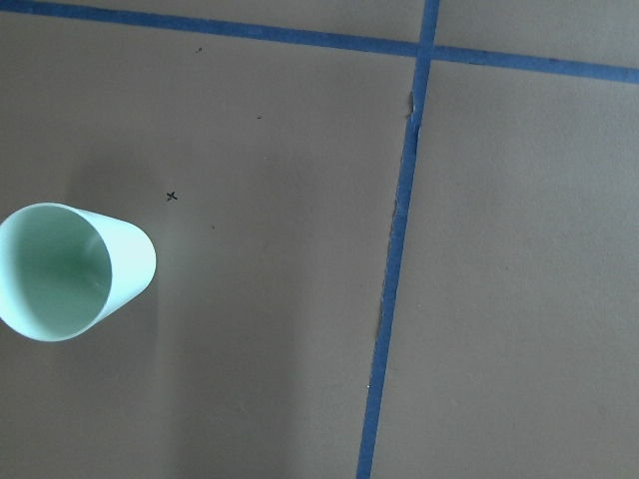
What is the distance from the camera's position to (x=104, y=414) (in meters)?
0.342

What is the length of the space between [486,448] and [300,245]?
197 mm

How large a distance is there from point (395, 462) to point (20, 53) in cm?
40.4

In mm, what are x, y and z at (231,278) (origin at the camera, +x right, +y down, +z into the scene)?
(-65, 30, 334)

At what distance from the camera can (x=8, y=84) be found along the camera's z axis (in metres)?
0.336

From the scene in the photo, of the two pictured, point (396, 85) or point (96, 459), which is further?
point (96, 459)

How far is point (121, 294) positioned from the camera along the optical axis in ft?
0.898

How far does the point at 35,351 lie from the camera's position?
0.343m

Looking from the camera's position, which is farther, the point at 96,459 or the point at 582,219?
the point at 96,459

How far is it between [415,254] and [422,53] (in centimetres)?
14.1

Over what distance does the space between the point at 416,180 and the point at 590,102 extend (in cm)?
12.9

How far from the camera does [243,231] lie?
33.2 cm

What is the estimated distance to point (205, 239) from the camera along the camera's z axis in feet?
1.094

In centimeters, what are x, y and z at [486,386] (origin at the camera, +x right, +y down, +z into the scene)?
(11.8, 10.6, 32.8)

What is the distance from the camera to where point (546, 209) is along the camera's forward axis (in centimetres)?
32.1

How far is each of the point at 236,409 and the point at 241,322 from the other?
0.211 feet

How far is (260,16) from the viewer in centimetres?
32.5

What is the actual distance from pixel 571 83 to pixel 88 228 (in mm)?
348

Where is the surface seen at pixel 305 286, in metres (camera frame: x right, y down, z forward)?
(-0.011, 0.035, 0.331)

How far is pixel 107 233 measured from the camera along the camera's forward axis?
0.870 feet

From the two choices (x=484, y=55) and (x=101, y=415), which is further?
(x=101, y=415)
